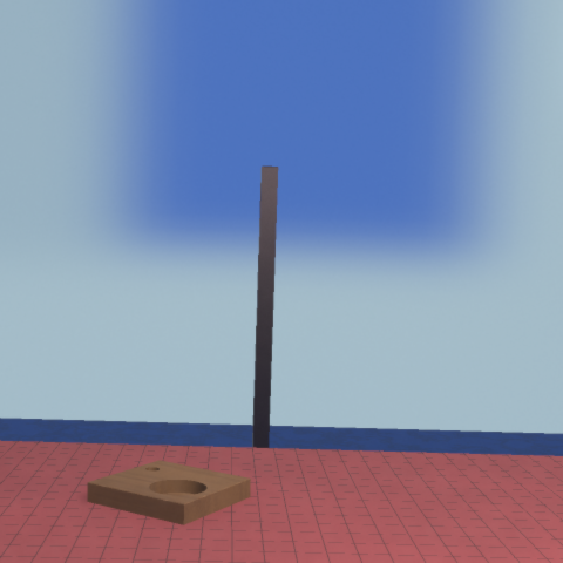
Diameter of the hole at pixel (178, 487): 1.4 in
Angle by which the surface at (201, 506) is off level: 89 degrees
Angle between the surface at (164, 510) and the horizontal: 90 degrees
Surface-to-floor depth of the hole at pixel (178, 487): 0.3 in
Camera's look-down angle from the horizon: 3 degrees
